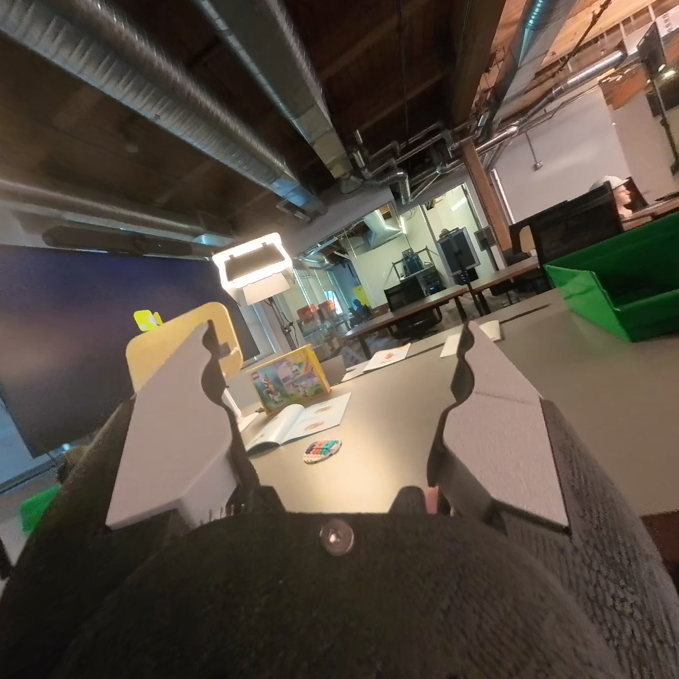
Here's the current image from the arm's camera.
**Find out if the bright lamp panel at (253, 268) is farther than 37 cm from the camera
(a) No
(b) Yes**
(b)

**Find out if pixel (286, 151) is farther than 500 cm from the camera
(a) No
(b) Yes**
(a)

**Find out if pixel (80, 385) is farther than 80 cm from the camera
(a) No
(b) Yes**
(b)

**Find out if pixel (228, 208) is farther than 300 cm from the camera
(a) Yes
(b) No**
(a)

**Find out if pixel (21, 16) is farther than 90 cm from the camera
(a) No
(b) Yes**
(b)

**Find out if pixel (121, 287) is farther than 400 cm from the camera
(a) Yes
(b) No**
(b)

